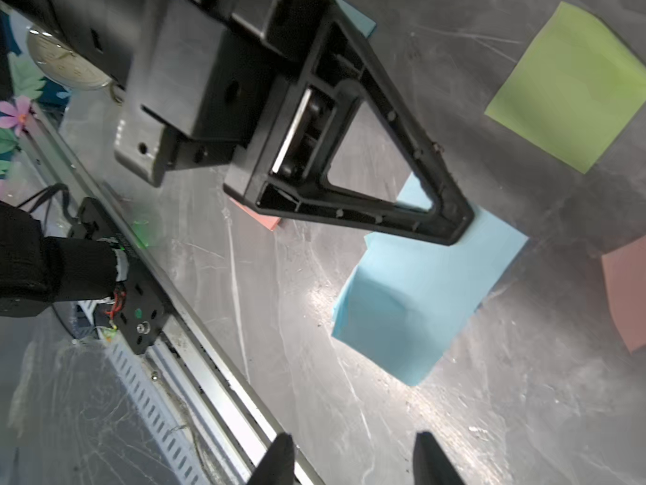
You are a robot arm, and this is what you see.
### If both were identical tools, which would look larger to this wrist camera, the green page at (576, 89) or the blue page at (416, 289)?
the blue page

### Suppose the wrist-camera picture is spun 180 degrees. Of the green page at (576, 89) or the blue page at (416, 289), which ends up closer to the image's top?
the blue page

### If the green page at (576, 89) and the blue page at (416, 289) were packed into a tray keeping their left-to-right order from the photo, which end would the blue page at (416, 289) go in, right or left?
left

### Suppose the blue page at (416, 289) and the green page at (576, 89) trade spots. Would the blue page at (416, 289) then be the one farther left in the image?
no

